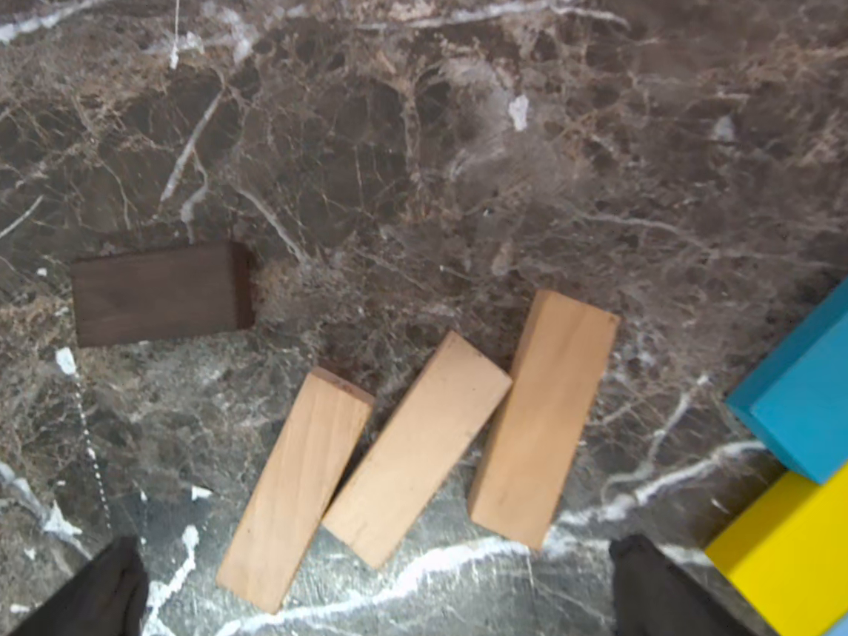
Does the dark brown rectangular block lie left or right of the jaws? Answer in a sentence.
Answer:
I'm going with left.
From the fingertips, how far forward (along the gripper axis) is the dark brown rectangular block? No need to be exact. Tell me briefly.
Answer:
Roughly 90 mm ahead of the tips.
